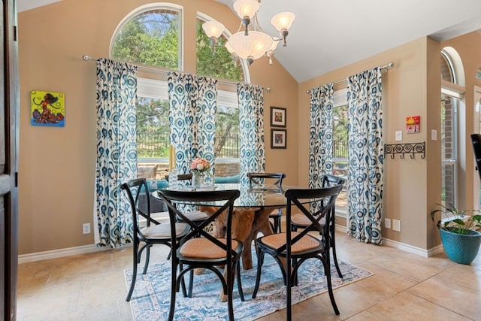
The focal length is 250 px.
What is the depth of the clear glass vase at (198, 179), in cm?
265.8
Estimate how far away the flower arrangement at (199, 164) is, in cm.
259.0
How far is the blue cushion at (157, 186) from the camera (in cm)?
337.9
